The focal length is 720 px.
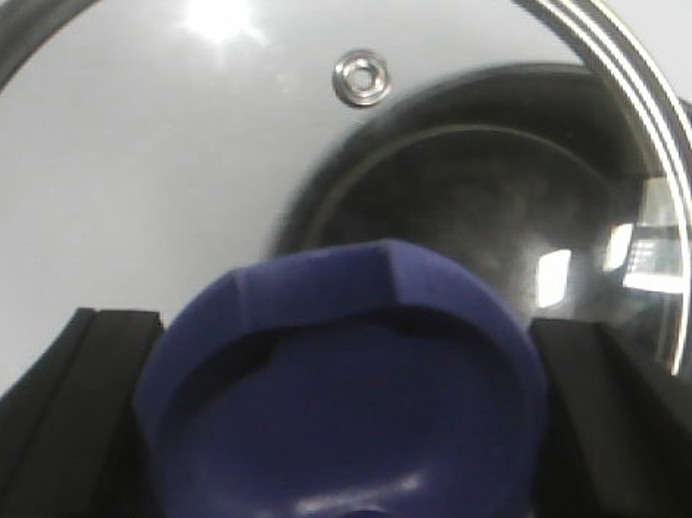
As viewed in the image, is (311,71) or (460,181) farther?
(311,71)

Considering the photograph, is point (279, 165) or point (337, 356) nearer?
point (337, 356)

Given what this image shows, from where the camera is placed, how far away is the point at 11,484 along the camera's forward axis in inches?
3.07

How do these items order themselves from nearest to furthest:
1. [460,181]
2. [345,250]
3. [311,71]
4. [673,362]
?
[345,250], [673,362], [460,181], [311,71]

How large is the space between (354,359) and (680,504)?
0.040 meters

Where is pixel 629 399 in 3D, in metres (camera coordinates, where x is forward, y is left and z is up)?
(0.095, -0.036, -0.018)

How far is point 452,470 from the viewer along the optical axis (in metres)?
0.098

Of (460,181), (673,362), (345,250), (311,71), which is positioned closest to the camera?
(345,250)

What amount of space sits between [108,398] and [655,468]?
0.066 meters

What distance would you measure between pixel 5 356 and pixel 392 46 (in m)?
0.201

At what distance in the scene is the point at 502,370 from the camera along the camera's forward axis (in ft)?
0.307

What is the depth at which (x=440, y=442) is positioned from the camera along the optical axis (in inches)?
3.86

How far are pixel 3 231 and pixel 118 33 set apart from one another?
9.3 centimetres

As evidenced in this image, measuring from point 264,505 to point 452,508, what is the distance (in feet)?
0.080

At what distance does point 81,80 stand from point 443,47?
0.147 m

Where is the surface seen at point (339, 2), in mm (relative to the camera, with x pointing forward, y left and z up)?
(286, 3, 104)

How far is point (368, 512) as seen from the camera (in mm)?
95

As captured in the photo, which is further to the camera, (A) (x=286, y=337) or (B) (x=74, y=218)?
(B) (x=74, y=218)

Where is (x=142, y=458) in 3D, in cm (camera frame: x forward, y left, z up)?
(9.3, 2.6, -2.5)

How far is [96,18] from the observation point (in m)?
0.284

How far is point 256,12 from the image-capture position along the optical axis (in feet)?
0.938

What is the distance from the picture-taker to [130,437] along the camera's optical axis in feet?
0.303

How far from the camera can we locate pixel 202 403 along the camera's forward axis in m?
0.094
